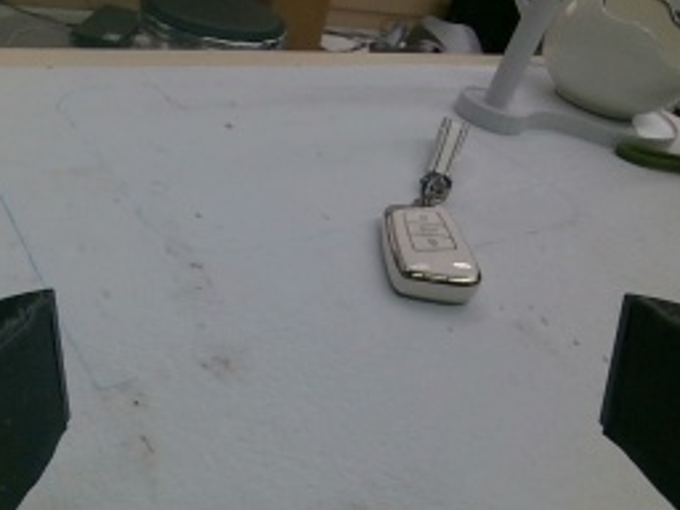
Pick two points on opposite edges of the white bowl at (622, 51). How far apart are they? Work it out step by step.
Real size ~ 12.5 cm
Edge pixels: (570, 99), (667, 5)
Size in the image = sqrt((667 - 570)**2 + (99 - 5)**2) = 135 px
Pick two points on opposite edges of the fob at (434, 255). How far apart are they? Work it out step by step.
Real size ~ 4.0 cm
Edge pixels: (386, 255), (471, 255)
Size in the image = 471 - 386 = 85 px
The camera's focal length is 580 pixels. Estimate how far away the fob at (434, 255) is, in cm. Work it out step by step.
Distance = focal length * real size / size in the image = 580 * 4.0 / 85 = 27.3 cm
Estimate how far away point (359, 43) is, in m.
2.65
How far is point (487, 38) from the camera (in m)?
2.54
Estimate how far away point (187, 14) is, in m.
1.13
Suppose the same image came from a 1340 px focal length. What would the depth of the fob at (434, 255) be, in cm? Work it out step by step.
Distance = focal length * real size / size in the image = 1340 * 4.0 / 85 = 63.1 cm
